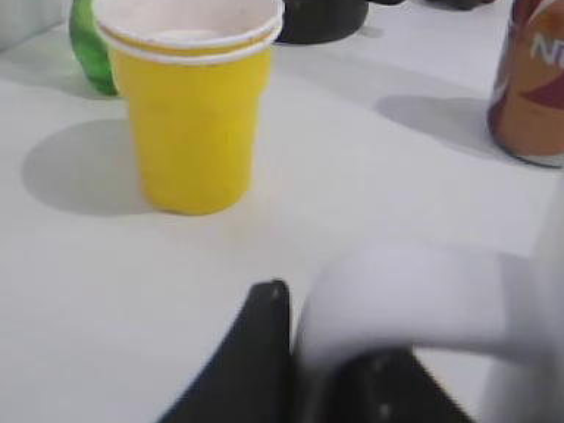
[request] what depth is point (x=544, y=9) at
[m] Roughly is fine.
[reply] 0.30 meters
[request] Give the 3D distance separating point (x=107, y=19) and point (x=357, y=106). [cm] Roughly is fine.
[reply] 16 centimeters
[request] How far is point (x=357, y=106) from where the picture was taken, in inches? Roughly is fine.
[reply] 15 inches
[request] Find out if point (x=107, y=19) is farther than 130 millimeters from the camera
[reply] yep
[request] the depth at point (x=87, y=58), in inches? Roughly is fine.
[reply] 14 inches
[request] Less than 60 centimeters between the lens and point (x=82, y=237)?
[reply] yep
